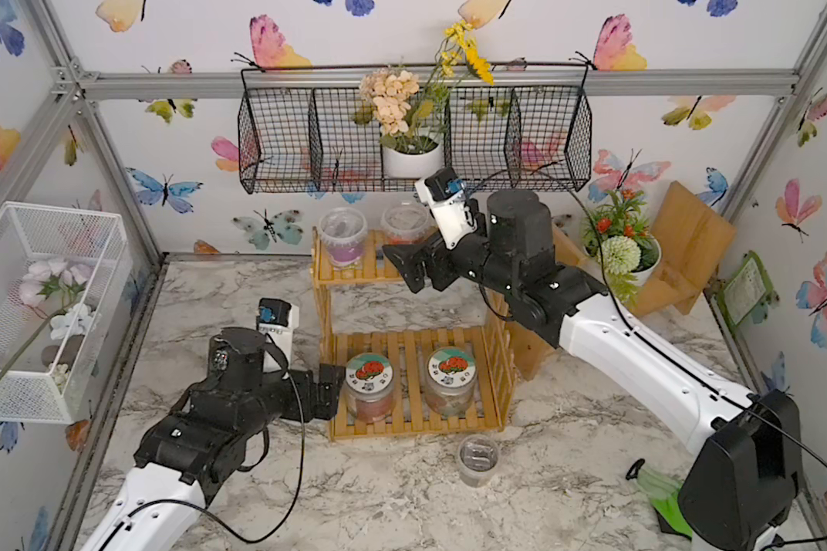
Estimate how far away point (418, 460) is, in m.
0.946
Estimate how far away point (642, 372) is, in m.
0.543
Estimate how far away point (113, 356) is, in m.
1.132
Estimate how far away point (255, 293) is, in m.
1.182
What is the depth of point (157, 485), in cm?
51.0
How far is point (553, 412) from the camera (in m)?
1.003
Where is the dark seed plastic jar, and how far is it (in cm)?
(478, 455), 88.8 cm
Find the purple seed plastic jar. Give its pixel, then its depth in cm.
(343, 230), 79.9 cm
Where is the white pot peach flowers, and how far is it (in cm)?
(410, 115), 87.8 cm
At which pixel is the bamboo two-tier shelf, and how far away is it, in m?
(447, 380), 0.918 m
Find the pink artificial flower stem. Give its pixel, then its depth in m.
(54, 285), 0.759 m
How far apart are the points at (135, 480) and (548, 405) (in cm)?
70.2
